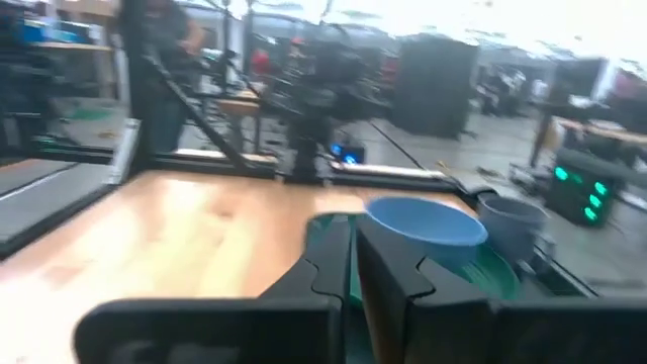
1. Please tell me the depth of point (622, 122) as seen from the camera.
125 inches
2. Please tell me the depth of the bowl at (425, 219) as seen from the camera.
19 inches
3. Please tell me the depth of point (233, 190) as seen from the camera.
26 inches
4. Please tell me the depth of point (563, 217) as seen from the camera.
123 inches
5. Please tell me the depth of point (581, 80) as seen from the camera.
145 inches
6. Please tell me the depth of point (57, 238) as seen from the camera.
17 inches
